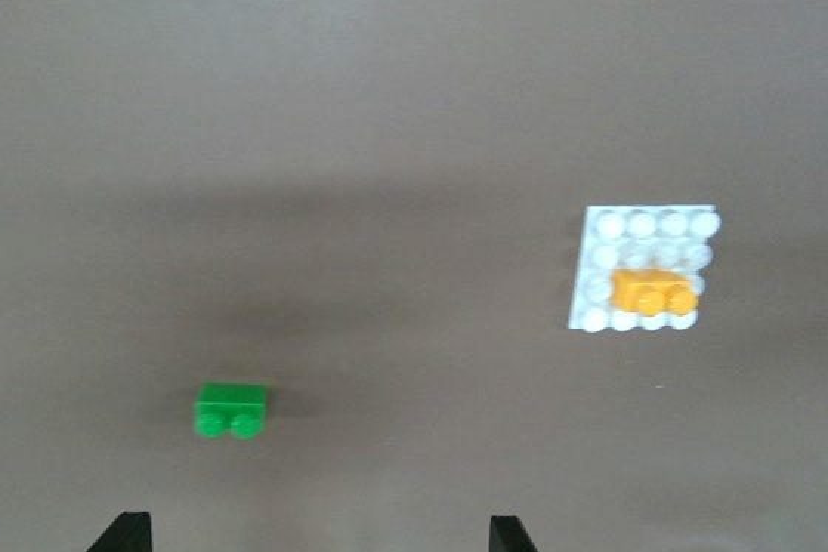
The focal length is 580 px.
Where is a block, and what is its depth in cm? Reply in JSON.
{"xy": [654, 292], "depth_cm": 54.9}
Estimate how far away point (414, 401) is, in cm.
61.7
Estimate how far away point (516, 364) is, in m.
0.612
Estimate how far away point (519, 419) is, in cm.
64.0
